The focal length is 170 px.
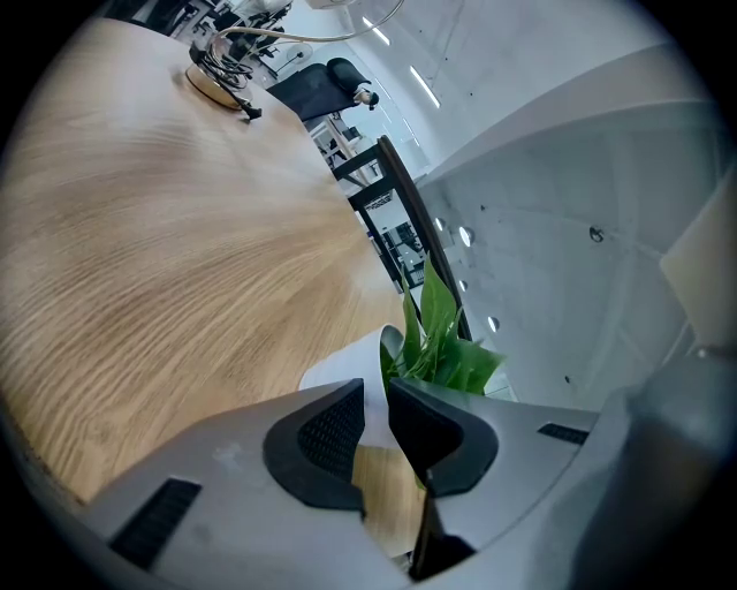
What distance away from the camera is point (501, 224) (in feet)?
11.952

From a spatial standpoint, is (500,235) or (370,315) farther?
(500,235)

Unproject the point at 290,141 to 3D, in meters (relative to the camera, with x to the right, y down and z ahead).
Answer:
(-0.218, -0.415, 0.355)

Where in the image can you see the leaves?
[443, 347]

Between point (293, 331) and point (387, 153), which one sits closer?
point (293, 331)

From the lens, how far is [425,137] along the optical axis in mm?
3539

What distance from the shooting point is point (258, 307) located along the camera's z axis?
0.149 metres

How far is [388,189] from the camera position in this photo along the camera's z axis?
664 millimetres

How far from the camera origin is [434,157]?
382.4 centimetres

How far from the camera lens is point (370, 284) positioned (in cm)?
47.9

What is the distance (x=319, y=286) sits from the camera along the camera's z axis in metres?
0.258

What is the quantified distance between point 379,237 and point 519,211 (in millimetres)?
3966

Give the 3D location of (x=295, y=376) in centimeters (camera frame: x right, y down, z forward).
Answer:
(-7.5, 8.1, 15.4)

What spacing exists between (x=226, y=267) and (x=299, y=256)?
119 millimetres

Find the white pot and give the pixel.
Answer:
(347, 368)

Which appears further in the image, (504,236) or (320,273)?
(504,236)

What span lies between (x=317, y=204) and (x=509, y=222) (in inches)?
186.33

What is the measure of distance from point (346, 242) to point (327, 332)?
10.85 inches

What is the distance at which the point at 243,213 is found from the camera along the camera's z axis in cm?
16.5
